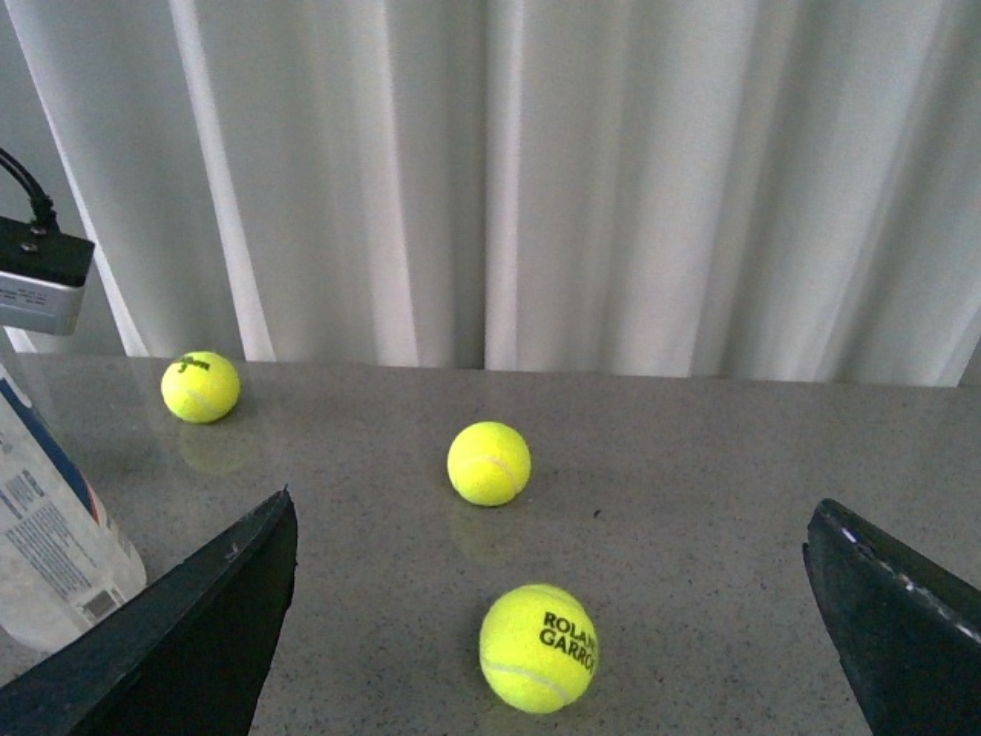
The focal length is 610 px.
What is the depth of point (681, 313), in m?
0.66
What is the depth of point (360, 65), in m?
0.54
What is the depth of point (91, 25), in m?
0.55
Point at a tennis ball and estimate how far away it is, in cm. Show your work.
Position in the image: (540, 647)
Edge pixels: (484, 675), (591, 621)
Size in pixels = √((591 - 484)² + (675 - 621)²) = 120 px
Actual size ≈ 6.7 cm
Distance from the camera = focal length · actual size / size in pixels = 610 · 6.7 / 120 = 34.1 cm
